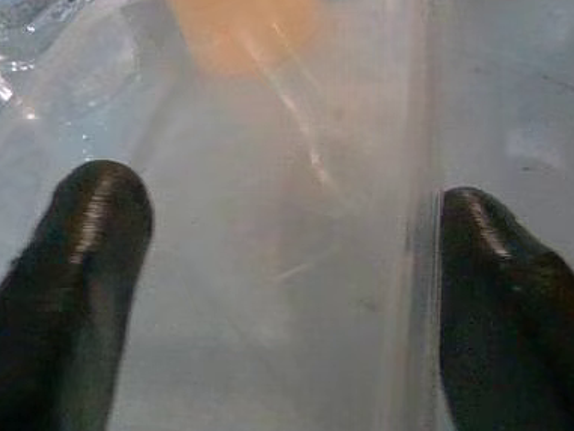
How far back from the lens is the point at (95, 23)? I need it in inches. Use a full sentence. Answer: The point at (95, 23) sits 8.2 in from the camera.
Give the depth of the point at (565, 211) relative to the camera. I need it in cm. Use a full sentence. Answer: Along the camera's viewing axis, the point at (565, 211) is 12.9 cm out.
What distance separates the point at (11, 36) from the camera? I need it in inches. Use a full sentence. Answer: From the viewpoint of this photo, the point at (11, 36) is 8.0 in away.
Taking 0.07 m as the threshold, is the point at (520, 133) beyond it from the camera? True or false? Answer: True.
